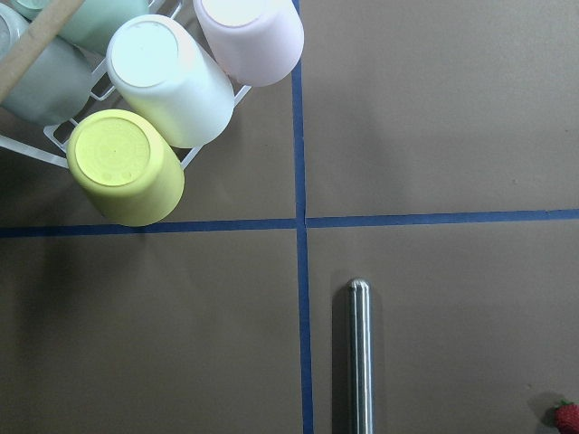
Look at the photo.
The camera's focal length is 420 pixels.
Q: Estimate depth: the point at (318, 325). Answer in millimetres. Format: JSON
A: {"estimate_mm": 397}
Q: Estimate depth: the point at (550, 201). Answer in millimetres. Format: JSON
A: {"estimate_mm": 398}
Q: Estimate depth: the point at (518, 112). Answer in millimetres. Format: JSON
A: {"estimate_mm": 406}
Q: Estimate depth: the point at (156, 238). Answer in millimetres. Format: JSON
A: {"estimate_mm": 408}
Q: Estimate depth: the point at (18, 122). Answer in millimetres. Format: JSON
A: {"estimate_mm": 420}
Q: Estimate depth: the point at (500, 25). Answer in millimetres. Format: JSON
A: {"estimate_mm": 412}
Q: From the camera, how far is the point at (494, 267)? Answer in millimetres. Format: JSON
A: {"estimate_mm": 396}
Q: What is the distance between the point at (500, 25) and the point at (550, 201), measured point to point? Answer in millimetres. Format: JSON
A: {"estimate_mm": 178}
